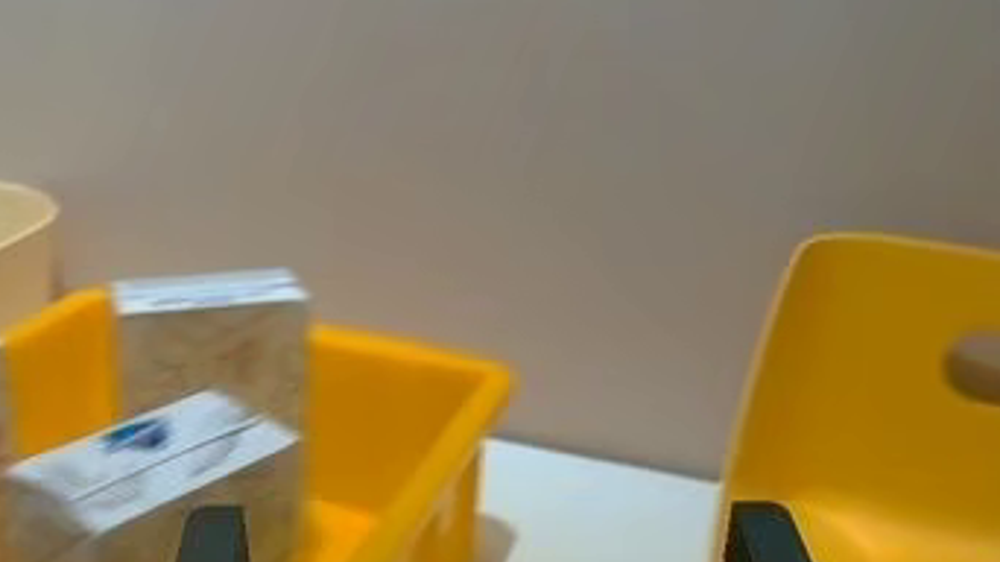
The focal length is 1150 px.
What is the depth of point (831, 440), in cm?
45.6
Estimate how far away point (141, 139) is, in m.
0.528
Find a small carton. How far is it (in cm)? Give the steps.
Position in the image: (229, 335)
Endpoints: (118, 349), (305, 349)
Size in pixels = 305 - 118 = 187 px
True size ≈ 5.9 cm
Depth = focal length * true size / size in pixels = 1150 * 5.9 / 187 = 36.3 cm
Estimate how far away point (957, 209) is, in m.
0.429
